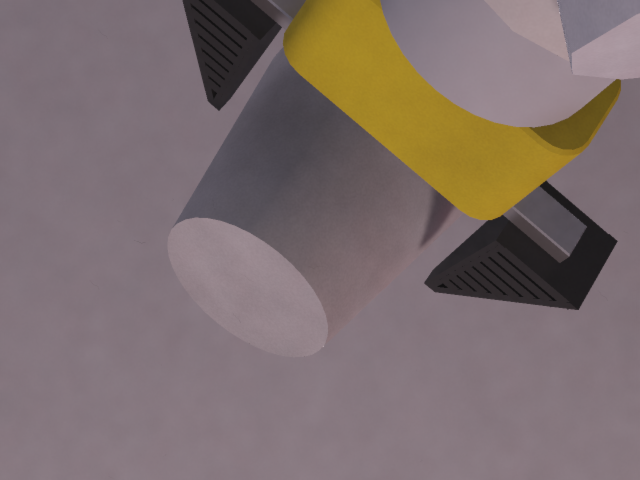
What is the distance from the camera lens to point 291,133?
0.389m

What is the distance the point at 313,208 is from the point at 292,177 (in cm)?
1.2

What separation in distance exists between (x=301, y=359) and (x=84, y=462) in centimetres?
24.1

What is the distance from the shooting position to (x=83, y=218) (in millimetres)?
1222

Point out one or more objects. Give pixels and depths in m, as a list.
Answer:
- cup (300, 220): 0.374 m

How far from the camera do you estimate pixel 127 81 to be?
48.46 inches

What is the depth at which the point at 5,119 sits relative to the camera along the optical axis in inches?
48.37

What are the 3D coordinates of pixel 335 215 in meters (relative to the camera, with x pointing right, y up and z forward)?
(0.005, 0.008, 0.379)

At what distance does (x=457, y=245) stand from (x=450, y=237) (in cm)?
1.1

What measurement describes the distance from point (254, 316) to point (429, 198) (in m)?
0.071

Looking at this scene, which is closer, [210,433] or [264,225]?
[264,225]

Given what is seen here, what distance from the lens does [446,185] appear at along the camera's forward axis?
0.337 meters

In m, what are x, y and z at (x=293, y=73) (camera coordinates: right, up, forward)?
(-0.009, 0.056, 0.408)

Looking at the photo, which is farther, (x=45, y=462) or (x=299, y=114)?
(x=45, y=462)

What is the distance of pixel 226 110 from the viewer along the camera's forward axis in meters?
1.229

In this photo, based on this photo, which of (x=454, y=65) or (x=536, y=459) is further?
(x=536, y=459)

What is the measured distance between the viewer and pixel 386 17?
0.973 ft

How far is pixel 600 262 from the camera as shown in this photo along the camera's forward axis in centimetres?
36.4
